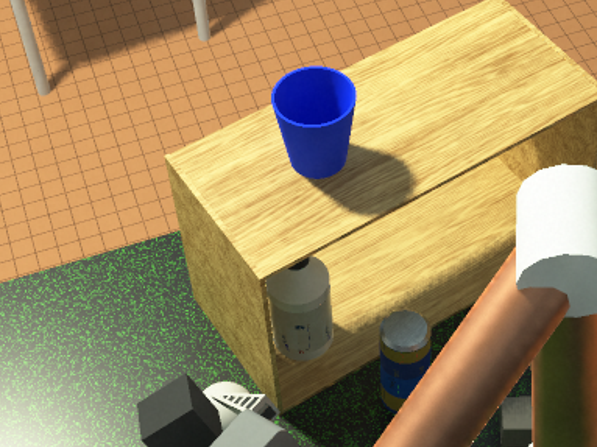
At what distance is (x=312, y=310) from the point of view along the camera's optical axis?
1.39m

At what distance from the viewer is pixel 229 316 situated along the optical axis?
1.42 meters

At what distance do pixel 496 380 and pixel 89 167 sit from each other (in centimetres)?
191.5

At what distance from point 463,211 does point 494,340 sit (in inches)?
27.23

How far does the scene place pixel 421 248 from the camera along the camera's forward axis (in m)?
1.55

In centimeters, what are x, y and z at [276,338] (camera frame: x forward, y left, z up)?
(145.6, 2.4, -12.9)

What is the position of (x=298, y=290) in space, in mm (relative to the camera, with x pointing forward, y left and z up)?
(1375, 0, -71)

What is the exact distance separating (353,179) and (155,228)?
1349 millimetres

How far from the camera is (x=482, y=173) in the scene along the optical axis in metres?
1.62

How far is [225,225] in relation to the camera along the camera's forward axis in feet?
4.19

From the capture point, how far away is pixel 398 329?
1328 millimetres

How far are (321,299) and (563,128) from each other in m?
0.34

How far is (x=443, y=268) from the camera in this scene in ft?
5.03

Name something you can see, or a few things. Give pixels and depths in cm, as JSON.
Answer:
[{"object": "cup", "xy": [315, 106], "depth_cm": 131.3}, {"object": "can", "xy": [402, 355], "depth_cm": 132.0}, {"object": "bottle", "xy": [301, 310], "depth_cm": 138.8}, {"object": "block", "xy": [178, 422], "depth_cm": 115.2}]

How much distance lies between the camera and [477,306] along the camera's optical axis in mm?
922
